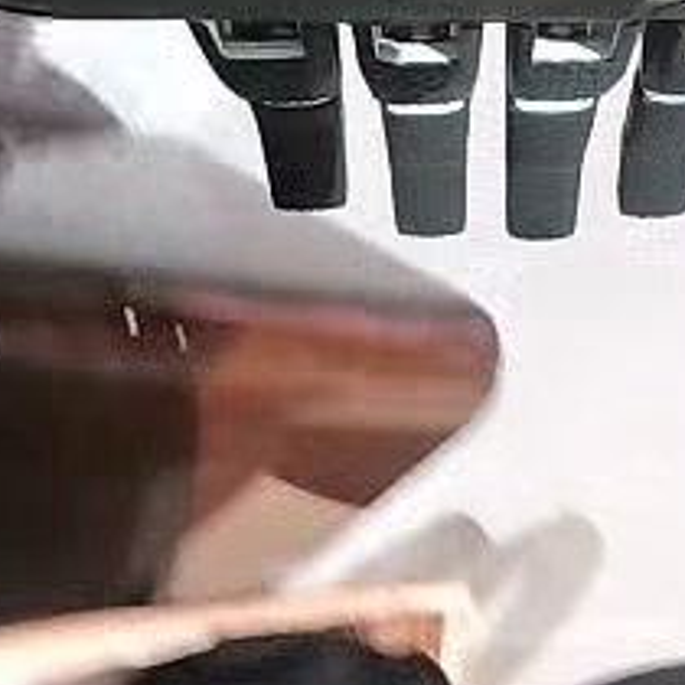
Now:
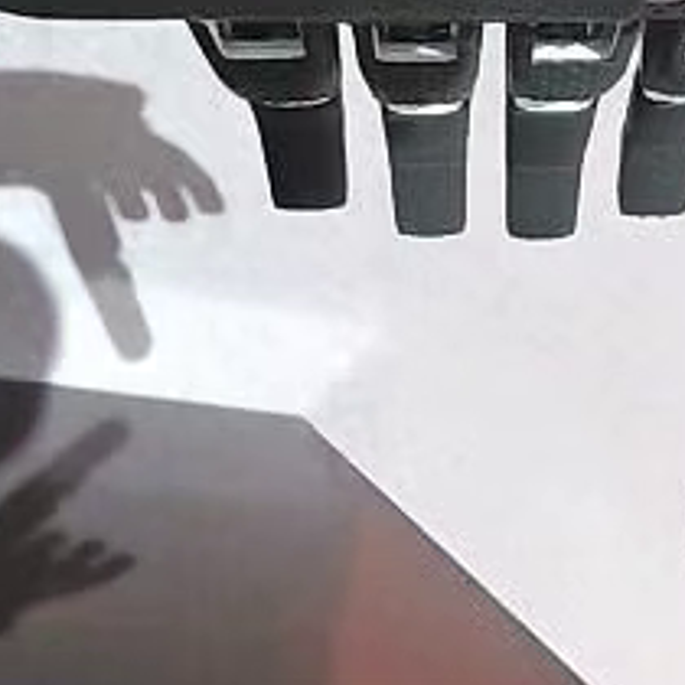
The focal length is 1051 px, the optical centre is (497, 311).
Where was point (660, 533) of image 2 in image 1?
[552, 274]
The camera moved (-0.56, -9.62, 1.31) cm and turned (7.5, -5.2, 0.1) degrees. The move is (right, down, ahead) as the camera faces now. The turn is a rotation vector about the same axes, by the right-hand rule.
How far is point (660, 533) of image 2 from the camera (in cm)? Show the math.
Match in image 1: (552, 274)
Lens distortion: small
Corrected for the turn = (552, 274) rotated by (-7.5, 5.2, -0.1) degrees = (649, 412)
Shift in y = 412 - 533 = -121 px
Pixels from centre = 412 - 311 = 101 px
Depth = (focal length * move down - pixels from centre * move ahead) / shift = (1051 * (-9.62) - 101 * 1.31) / (-121) = (-10110.62 - 132.31) / (-121) = -10242.93 / (-121) = 84.7 cm
